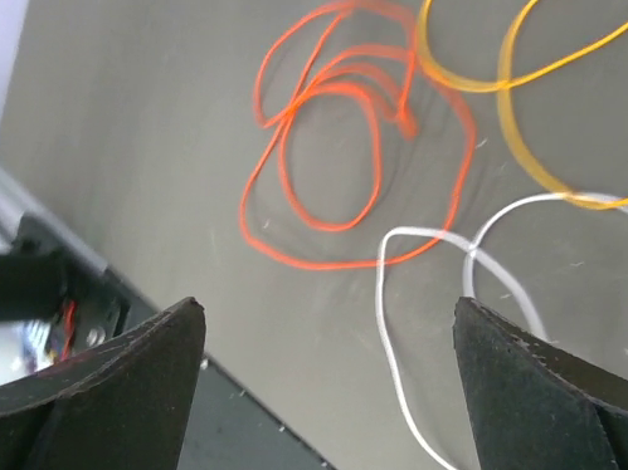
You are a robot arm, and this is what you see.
**Estimate, in the real 3D scene, the distance from the spot at (x=337, y=424) to the spot at (x=554, y=120). [cm]**
~19.3 cm

**Tell which is farther away: the spot at (x=554, y=120) or the spot at (x=501, y=419).**
The spot at (x=554, y=120)

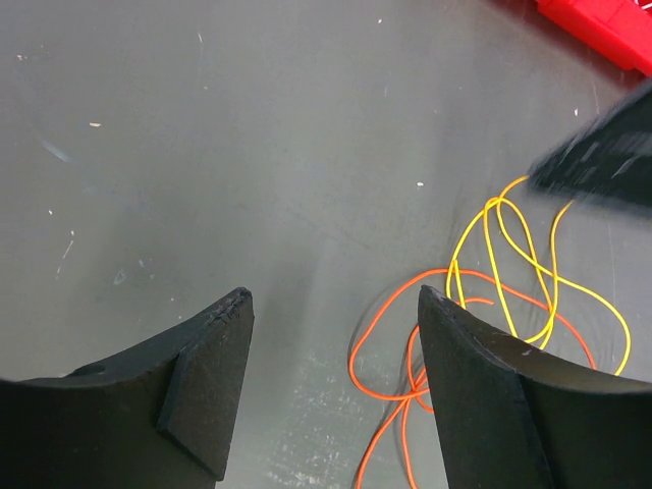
**Estimate, in the real 3D scene, the distance from the spot at (x=440, y=394) to the spot at (x=417, y=261). [cm]**
~11.9 cm

**Tell which is farther away: the spot at (x=620, y=23) or the spot at (x=274, y=170).**
The spot at (x=620, y=23)

